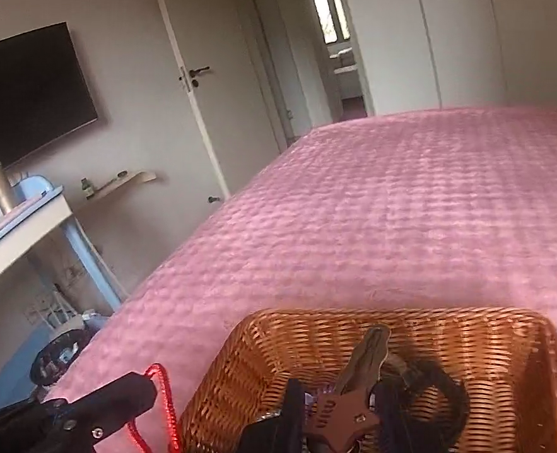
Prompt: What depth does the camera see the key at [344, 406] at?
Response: I'd say 12.5 cm.

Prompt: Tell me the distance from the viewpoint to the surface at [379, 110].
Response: Roughly 199.1 cm from the viewpoint.

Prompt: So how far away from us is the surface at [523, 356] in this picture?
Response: 26.0 cm.

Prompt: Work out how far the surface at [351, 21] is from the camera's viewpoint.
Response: 180.1 cm or so.

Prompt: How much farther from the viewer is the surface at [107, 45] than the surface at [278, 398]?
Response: Close to 139.3 cm.

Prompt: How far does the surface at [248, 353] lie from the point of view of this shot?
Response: Somewhere near 35.9 cm.

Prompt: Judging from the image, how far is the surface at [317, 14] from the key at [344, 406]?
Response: Close to 417.6 cm.

